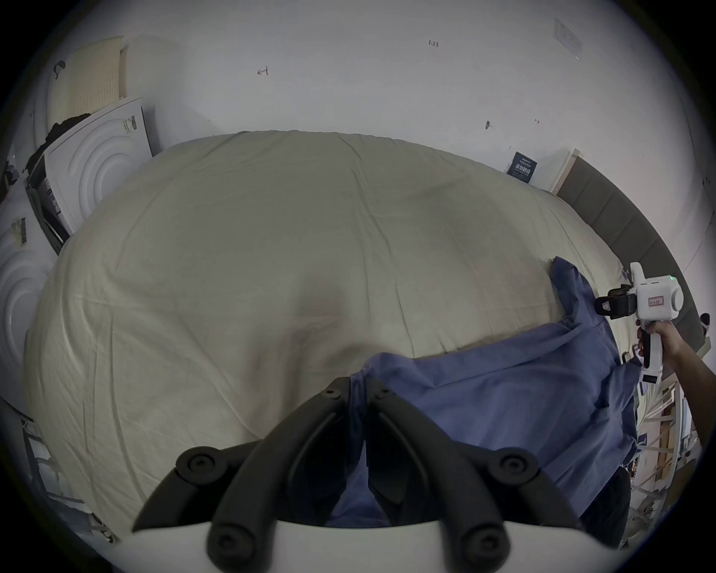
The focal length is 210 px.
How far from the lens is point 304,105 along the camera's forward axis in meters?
0.625

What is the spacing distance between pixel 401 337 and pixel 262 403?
5.42 inches

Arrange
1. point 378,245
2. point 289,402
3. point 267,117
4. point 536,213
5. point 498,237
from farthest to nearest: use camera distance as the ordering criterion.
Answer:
point 267,117
point 536,213
point 498,237
point 378,245
point 289,402

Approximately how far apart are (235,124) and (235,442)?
1081 mm

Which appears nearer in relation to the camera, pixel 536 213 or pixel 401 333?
pixel 401 333

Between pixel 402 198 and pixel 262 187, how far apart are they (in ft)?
0.821

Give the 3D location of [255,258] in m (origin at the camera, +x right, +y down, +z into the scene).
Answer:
(-0.120, -0.034, 0.228)

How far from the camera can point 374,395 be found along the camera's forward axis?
0.082 meters

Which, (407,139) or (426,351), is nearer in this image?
(426,351)

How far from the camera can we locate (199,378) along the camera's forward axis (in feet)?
0.471

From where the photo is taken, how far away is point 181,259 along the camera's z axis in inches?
8.34

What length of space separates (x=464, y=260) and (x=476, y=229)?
0.345 ft

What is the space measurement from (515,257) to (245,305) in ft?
1.343

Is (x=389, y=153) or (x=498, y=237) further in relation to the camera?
(x=389, y=153)

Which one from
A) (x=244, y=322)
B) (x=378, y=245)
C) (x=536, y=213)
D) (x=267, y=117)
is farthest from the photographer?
(x=267, y=117)

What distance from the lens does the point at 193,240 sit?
234 millimetres

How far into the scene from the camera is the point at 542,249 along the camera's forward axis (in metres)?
0.347

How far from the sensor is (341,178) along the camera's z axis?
369 mm

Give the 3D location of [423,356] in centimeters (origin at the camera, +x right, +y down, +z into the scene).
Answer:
(6.1, 6.5, 18.7)

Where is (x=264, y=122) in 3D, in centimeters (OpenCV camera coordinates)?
(-39.6, -69.8, 66.4)

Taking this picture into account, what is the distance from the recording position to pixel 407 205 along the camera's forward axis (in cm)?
33.4

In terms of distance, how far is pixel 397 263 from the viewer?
0.821ft

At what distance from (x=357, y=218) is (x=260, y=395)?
0.823ft
